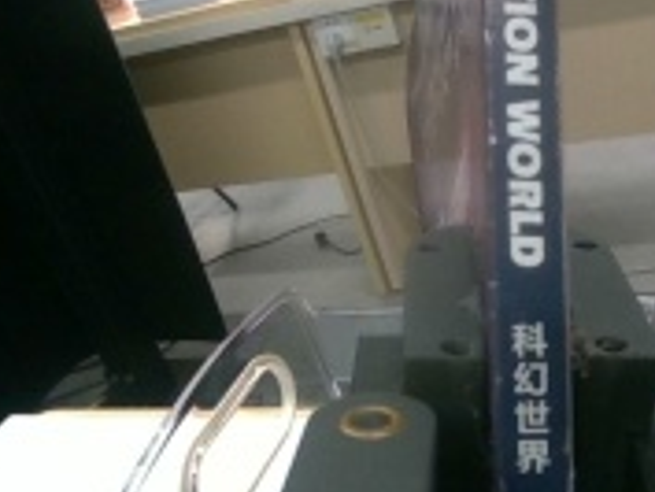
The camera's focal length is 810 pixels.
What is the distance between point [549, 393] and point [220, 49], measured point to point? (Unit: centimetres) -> 173.0
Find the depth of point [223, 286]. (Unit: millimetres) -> 2174
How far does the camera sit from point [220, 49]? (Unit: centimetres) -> 172.8
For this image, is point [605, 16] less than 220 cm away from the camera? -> Yes
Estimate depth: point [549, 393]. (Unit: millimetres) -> 69
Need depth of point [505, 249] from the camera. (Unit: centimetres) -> 6.9
